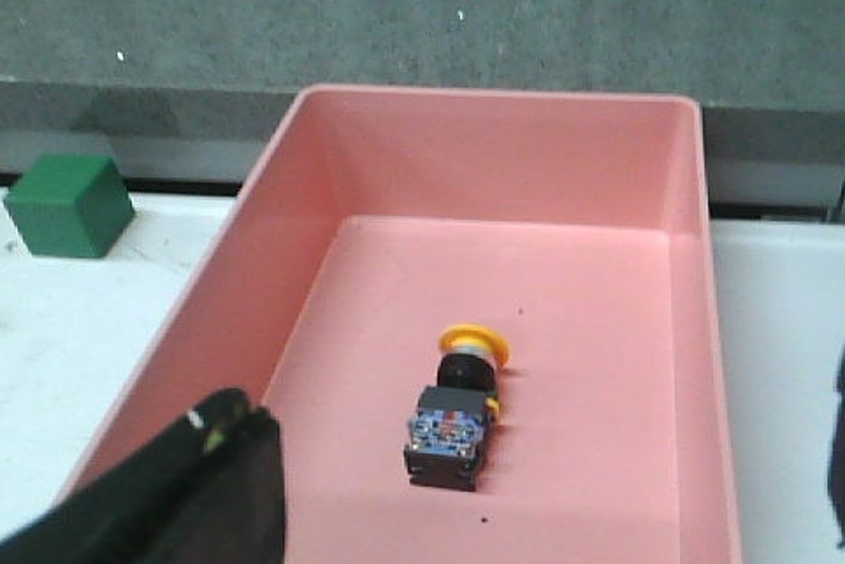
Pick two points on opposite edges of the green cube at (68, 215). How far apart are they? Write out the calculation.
Physical size ~ 6.4 cm
Edge pixels: (68, 155), (68, 255)
Size in pixels = 255 - 155 = 100 px
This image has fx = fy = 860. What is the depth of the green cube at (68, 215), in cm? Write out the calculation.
Depth = focal length * physical size / size in pixels = 860 * 6.4 / 100 = 55.0 cm
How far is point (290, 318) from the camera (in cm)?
49.9
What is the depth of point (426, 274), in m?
0.535
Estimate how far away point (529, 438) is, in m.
0.443
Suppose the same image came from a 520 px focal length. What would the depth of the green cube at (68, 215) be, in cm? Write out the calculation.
Depth = focal length * physical size / size in pixels = 520 * 6.4 / 100 = 33.3 cm
